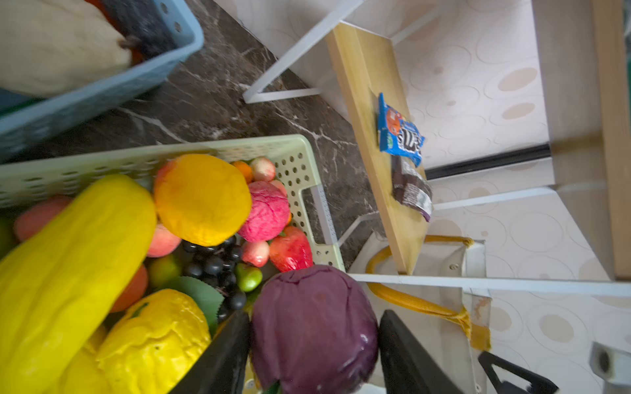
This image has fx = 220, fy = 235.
Distance of the surface at (489,120) from the lens (millimetres)?
Answer:
I'd estimate 547 millimetres.
How much is the distance from the surface at (111,175) to the surface at (489,120) (millimetres)?
Answer:
I get 719 millimetres.
distance camera the surface at (111,175)
In millimetres, please.
Answer:
I'd estimate 150 millimetres.
Let me know how far beyond the surface at (558,112) the surface at (571,301) sits along the viewing direction. In millimetres, please.
Answer:
Approximately 297 millimetres.
What's the as-the-crow-flies distance from the surface at (272,231) to the surface at (558,112) (millimetres)?
Answer:
About 344 millimetres apart.
How far is the surface at (272,231) from me, looking through this camera (millimetres)?
Answer:
259 millimetres from the camera.
